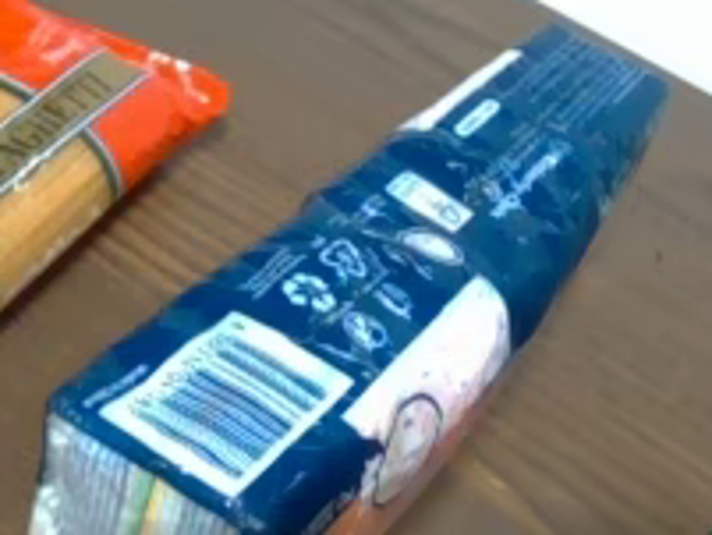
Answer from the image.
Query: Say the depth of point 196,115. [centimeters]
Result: 39.3 centimeters
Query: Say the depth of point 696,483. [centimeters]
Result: 36.4 centimeters
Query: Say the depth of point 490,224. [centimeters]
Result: 30.7 centimeters
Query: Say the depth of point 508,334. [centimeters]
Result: 29.0 centimeters
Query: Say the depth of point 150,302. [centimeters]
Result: 34.8 centimeters
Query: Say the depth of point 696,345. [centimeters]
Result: 42.5 centimeters
